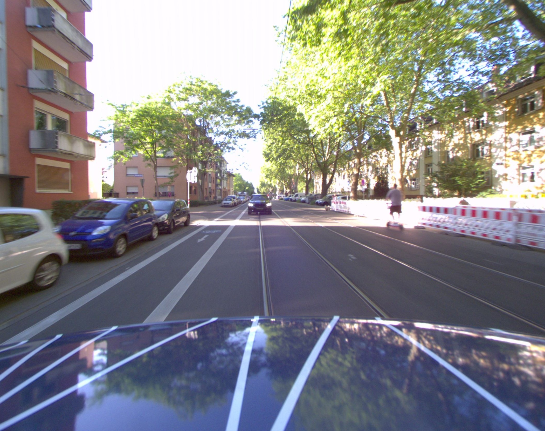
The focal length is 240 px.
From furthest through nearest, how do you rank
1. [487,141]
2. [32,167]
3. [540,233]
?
[487,141], [32,167], [540,233]

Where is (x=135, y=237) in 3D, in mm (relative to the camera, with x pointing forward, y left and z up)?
(7504, 4503, -695)

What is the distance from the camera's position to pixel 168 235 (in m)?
9.76

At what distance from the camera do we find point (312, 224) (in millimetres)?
13919

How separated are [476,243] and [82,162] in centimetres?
1849

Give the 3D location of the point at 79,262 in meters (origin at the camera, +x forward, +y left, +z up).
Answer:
(5.31, 4.53, -1.08)

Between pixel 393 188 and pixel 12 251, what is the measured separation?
4493 centimetres

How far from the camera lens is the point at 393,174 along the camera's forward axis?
40817 millimetres

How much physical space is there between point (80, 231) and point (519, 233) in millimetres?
11804

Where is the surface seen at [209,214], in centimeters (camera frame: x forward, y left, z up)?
(2107, 577, 13)

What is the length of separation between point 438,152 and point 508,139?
28.3 feet

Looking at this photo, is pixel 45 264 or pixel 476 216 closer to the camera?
pixel 45 264

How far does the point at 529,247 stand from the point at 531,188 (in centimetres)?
1969

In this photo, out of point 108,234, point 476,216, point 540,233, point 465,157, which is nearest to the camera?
point 108,234

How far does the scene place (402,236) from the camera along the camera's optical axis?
10015 mm

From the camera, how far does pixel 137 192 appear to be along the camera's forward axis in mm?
34179

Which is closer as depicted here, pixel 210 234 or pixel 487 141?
pixel 210 234

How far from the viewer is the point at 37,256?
3808 millimetres

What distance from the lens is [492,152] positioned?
2401 cm

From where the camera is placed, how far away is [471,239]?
340 inches

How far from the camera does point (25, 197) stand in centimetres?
977

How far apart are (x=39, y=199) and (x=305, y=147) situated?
34.7 meters

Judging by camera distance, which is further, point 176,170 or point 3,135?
point 176,170
